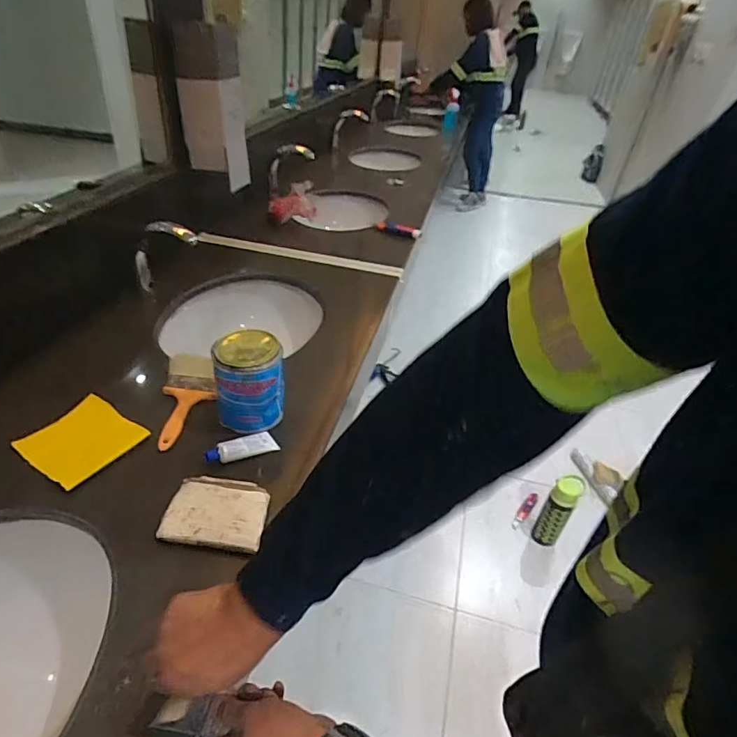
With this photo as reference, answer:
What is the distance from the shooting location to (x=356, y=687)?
4.065 feet

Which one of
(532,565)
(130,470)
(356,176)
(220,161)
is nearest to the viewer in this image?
(130,470)

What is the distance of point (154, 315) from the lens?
1121 millimetres

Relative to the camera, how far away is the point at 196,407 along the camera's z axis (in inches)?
31.09

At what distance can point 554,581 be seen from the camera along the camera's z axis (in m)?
1.534

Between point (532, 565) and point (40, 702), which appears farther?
point (532, 565)

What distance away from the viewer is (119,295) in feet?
3.459

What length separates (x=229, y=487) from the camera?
636 millimetres

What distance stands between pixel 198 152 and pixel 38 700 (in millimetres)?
1205

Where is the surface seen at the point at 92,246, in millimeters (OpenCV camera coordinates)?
(-579, -255, 994)

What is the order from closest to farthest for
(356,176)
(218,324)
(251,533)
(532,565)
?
(251,533)
(218,324)
(532,565)
(356,176)

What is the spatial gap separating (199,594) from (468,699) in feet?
2.804

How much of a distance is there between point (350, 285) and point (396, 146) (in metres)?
1.667

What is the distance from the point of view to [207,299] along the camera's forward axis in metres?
1.176

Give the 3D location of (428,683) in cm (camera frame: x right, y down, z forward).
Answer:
(16.3, 86.7, 128.1)

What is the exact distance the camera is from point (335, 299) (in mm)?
1305

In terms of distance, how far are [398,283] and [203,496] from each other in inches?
33.98

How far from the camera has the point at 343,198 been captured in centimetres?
191.6

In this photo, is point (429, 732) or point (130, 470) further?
point (429, 732)

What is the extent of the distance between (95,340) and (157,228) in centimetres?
27.4

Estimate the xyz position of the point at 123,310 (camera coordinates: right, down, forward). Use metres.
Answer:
(-0.555, -0.131, 1.065)

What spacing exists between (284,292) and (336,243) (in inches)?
13.09

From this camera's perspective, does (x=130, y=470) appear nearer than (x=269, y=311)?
Yes
